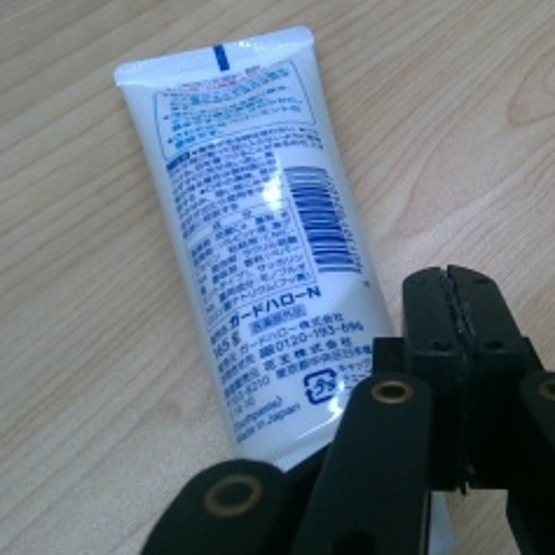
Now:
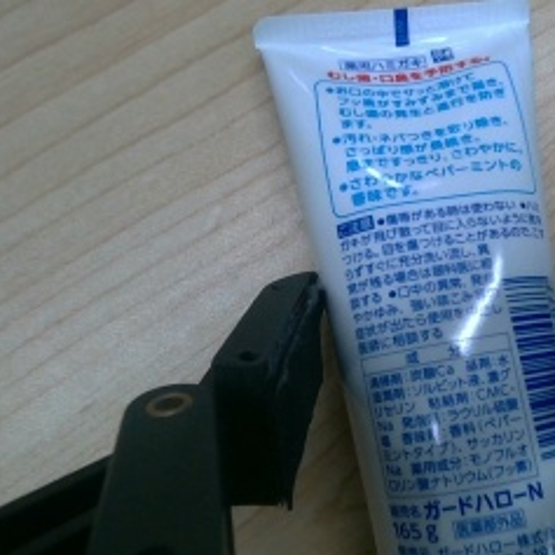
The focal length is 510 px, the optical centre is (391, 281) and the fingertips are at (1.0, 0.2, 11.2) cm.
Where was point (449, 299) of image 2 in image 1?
[243, 185]
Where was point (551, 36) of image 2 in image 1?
[338, 53]
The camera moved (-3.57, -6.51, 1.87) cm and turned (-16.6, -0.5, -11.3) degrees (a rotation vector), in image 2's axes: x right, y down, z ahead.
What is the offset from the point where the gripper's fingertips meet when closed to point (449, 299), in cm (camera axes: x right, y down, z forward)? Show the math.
Same point in image 1: (243, 185)
Lens distortion: small
Without the rotation = (243, 185) rotated by (16.6, 0.5, 11.3) degrees = (271, -12)
Shift in y = -12 - 299 = -311 px
Pixels from centre = -12 - 281 = -293 px
Depth = (focal length · move down - pixels from centre · move ahead) / shift = (510 · (-6.51) - (-293) · 1.87) / (-311) = (-3320.1 - (-547.91)) / (-311) = -2772.19 / (-311) = 8.9 cm
Right of the camera = (x - centre x) · depth / focal length = (449 - 391) · 8.9 / 510 = 1.0 cm
Down from the camera = (y - centre y) · depth / focal length = (299 - 281) · 8.9 / 510 = 0.3 cm
From the fingertips = (right, down, depth) - fingertips = (1.0, 0.3, 8.9) - (1.0, 0.2, 11.2) = (0.0, 0.1, -2.3) cm
Between the fingers? yes
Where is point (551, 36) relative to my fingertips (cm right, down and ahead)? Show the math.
Same point in image 1: (338, 53)
Lens distortion: small
Without the rotation = (338, 53) rotated by (16.6, 0.5, 11.3) degrees = (404, -164)
Shift in y = -164 - 36 = -200 px
Pixels from centre = -164 - 281 = -445 px
Depth = (focal length · move down - pixels from centre · move ahead) / shift = (510 · (-6.51) - (-445) · 1.87) / (-200) = (-3320.1 - (-832.15)) / (-200) = -2487.95 / (-200) = 12.4 cm
Right of the camera = (x - centre x) · depth / focal length = (551 - 391) · 12.4 / 510 = 3.9 cm
Down from the camera = (y - centre y) · depth / focal length = (36 - 281) · 12.4 / 510 = -6.0 cm
From the fingertips = (right, down, depth) - fingertips = (3.9, -6.0, 12.4) - (1.0, 0.2, 11.2) = (2.9, -6.2, 1.2) cm
Between the fingers? no
